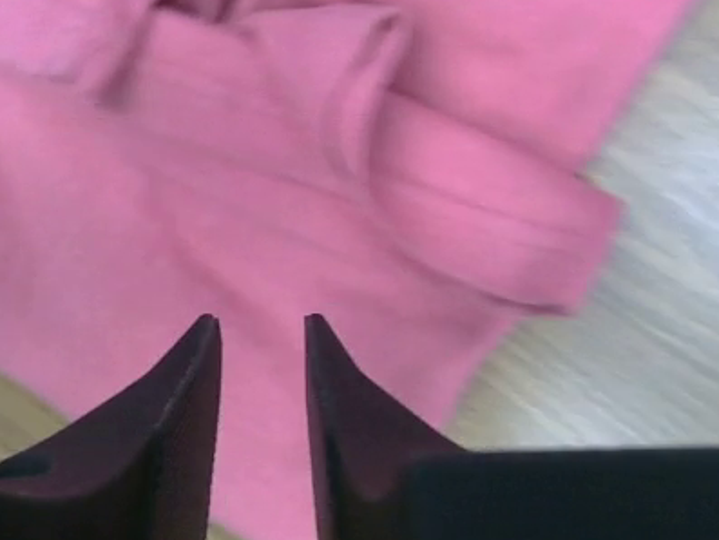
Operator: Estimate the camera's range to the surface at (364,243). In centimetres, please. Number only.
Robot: 21.6
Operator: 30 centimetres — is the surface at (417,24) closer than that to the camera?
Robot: yes
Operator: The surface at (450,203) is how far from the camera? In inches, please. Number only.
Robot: 7.4
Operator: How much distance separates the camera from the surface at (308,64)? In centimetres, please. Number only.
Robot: 18.0
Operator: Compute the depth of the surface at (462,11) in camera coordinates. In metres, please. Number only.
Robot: 0.197
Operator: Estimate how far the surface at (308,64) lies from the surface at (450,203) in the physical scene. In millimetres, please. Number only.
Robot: 51
